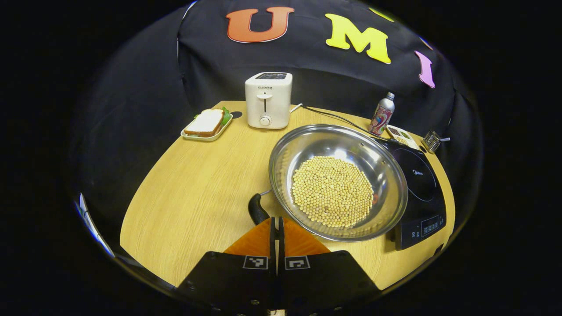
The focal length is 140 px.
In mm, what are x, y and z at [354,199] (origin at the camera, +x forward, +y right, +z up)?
(240, 149, -88)

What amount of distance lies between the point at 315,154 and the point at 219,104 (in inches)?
19.29

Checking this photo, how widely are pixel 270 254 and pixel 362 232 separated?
0.165 metres

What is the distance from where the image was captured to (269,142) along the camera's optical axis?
0.356 m

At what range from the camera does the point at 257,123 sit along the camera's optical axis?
0.373 metres

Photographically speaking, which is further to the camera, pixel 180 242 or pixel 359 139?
pixel 359 139

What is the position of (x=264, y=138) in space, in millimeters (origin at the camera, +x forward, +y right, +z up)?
(370, -42, 70)

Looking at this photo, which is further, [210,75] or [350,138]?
[210,75]

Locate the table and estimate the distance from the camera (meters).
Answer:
(193, 197), 0.231 meters

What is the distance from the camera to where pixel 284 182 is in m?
0.256

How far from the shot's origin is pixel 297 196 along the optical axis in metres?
0.248

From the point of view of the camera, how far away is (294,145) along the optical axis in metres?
0.285

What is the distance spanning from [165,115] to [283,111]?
572 millimetres

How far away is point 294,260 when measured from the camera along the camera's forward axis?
0.208 feet

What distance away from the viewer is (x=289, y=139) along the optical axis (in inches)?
10.79

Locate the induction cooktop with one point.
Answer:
(418, 192)

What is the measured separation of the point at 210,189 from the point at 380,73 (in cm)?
85.0

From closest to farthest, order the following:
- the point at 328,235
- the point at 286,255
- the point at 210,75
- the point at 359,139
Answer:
the point at 286,255, the point at 328,235, the point at 359,139, the point at 210,75

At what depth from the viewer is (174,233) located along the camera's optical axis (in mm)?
168
